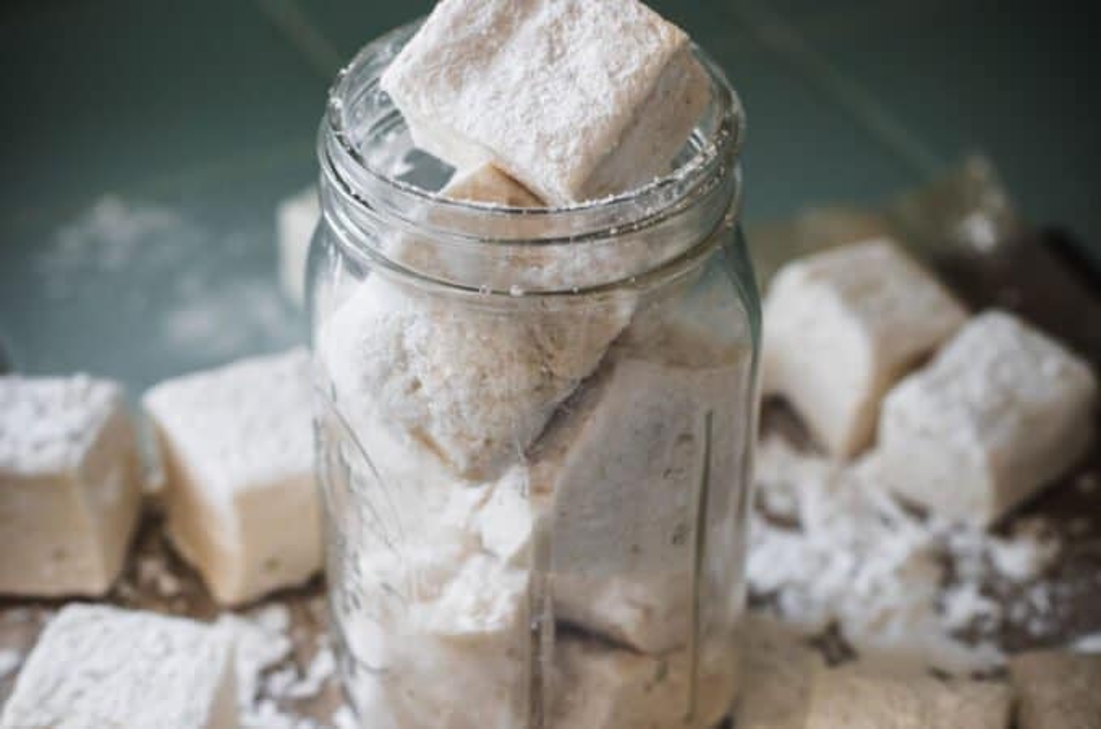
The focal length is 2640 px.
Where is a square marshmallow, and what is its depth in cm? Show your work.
Pixel: (627, 496)
Endpoints: (575, 622), (692, 344)
Apparent size = sqrt((692 - 575)^2 + (622 - 344)^2) = 302 px
Real size ≈ 6.3 cm
Distance from the camera = focal length * real size / apparent size = 2640 * 6.3 / 302 = 55.1 cm
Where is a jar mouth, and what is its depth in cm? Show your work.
Pixel: (496, 227)
Endpoints: (321, 166), (739, 198)
Apparent size = sqrt((739 - 321)^2 + (198 - 166)^2) = 419 px
Real size ≈ 8.3 cm
Distance from the camera = focal length * real size / apparent size = 2640 * 8.3 / 419 = 52.3 cm
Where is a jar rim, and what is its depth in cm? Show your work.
Pixel: (627, 200)
Endpoints: (323, 132), (734, 157)
Apparent size = sqrt((734 - 323)^2 + (157 - 132)^2) = 412 px
Real size ≈ 8.3 cm
Distance from the camera = focal length * real size / apparent size = 2640 * 8.3 / 412 = 53.2 cm
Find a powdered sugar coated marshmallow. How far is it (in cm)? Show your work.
Pixel: (242, 473)
Endpoints: (232, 366), (255, 596)
Apparent size = sqrt((255 - 232)^2 + (596 - 366)^2) = 231 px
Real size ≈ 5.6 cm
Distance from the camera = focal length * real size / apparent size = 2640 * 5.6 / 231 = 64.0 cm
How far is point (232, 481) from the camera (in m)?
0.62
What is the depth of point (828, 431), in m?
0.70
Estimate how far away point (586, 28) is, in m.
0.52
